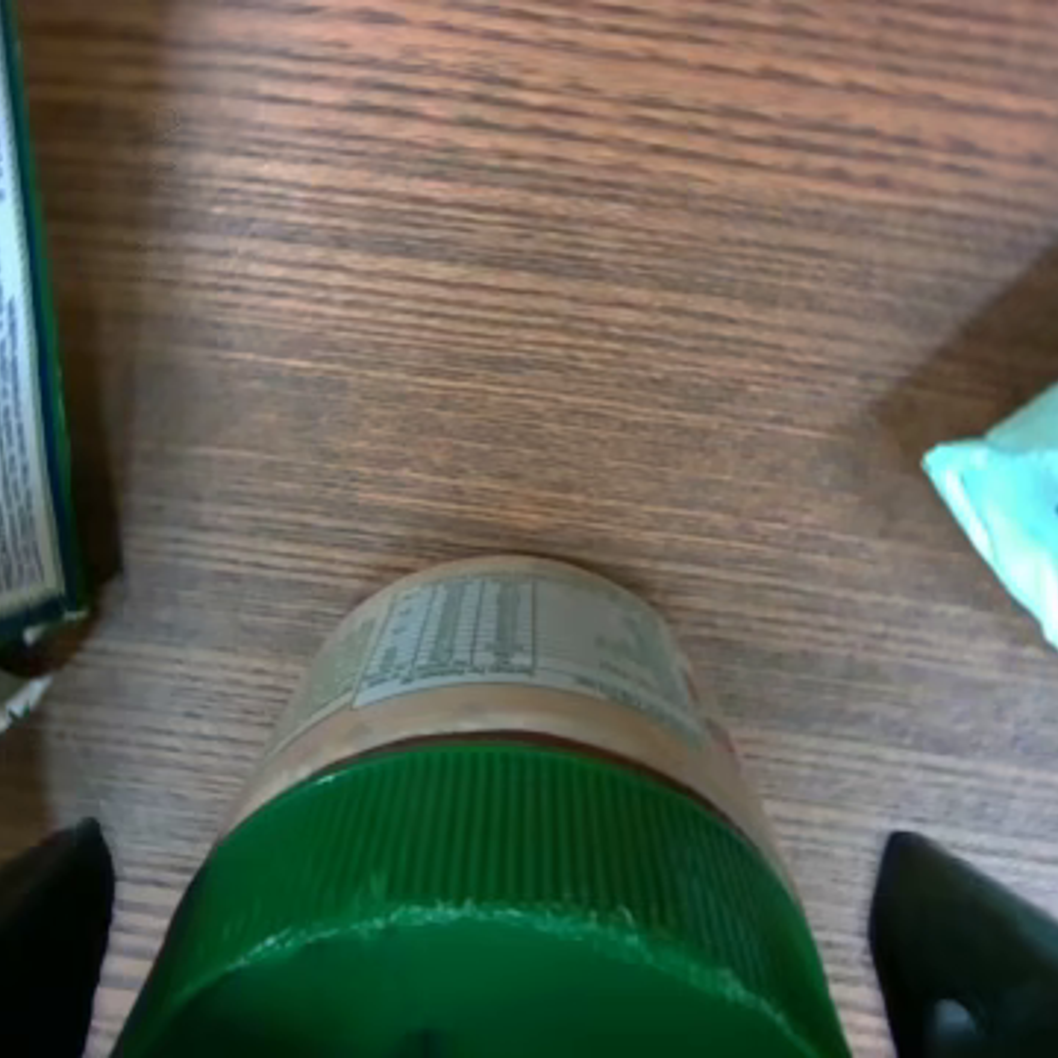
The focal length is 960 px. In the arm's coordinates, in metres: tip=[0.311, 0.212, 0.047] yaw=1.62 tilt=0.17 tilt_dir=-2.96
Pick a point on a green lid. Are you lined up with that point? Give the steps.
Green lid: at (483, 897)
Where the gripper would land: (500, 653)
Gap right in the picture ≈ 0.000 m
Gap up in the picture ≈ 0.017 m, after correcting for the viewing angle (in raw pixels, the point is below the landing spot)
Picture right, in the arm's axes = (cos(yaw), sin(yaw)) = (cos(1.62), sin(1.62)) = (-0.049, 0.999)
Picture up, in the arm's axes = (-sin(yaw), cos(yaw)) = (-0.999, -0.049)
Move = gap right · picture right + gap up · picture up = 0.000 · (-0.049, 0.999) + 0.017 · (-0.999, -0.049) = (-0.017, -0.001) m
New position = tip + move = (0.311, 0.212) + (-0.017, -0.001) = (0.294, 0.211) m
Distance to move = √((-0.017)² + (-0.001)²) = 0.017 m
Lined up (within 0.02 m)? 0.017 < 0.02, so yes
